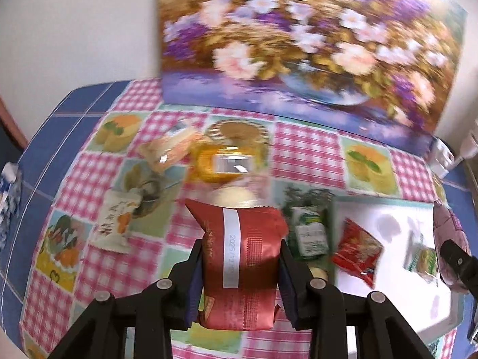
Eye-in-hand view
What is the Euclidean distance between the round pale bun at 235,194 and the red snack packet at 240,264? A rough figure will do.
146 mm

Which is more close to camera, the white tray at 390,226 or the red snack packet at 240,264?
the red snack packet

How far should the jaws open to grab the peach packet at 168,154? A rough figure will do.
48 mm

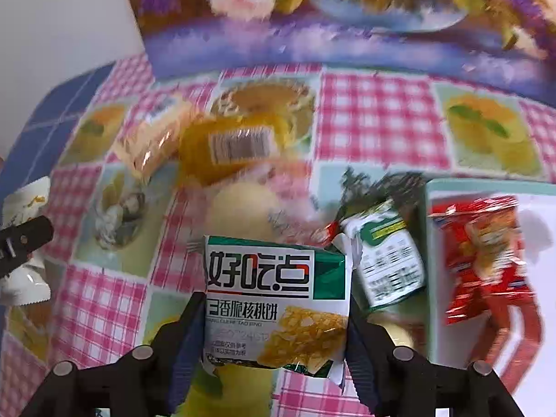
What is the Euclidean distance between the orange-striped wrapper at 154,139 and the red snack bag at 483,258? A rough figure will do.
280 mm

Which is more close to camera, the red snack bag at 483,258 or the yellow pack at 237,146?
the red snack bag

